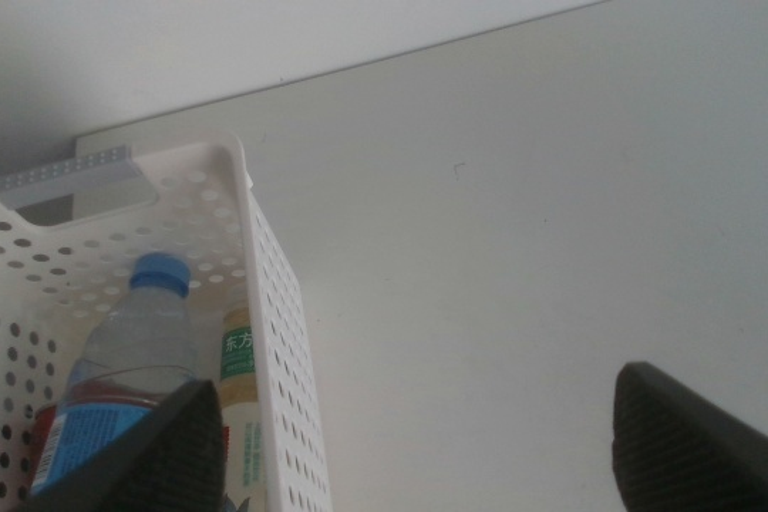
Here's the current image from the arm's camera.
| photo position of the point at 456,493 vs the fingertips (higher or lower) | Lower |
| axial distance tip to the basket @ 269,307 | 15.8 cm |
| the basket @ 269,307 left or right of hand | Left |
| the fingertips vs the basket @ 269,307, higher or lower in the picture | Lower |
